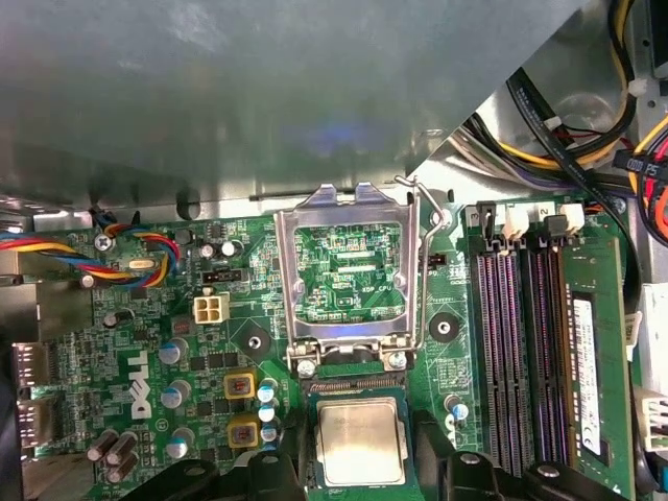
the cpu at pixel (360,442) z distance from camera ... 15.2 cm.
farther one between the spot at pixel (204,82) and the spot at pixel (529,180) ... The spot at pixel (529,180).
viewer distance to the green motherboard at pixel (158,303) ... 16.2 cm.
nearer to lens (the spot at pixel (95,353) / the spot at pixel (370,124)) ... The spot at pixel (370,124).
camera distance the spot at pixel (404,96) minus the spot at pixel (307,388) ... -8.7 cm.
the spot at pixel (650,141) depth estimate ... 13.4 cm.
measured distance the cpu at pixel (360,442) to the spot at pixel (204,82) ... 13.4 cm.
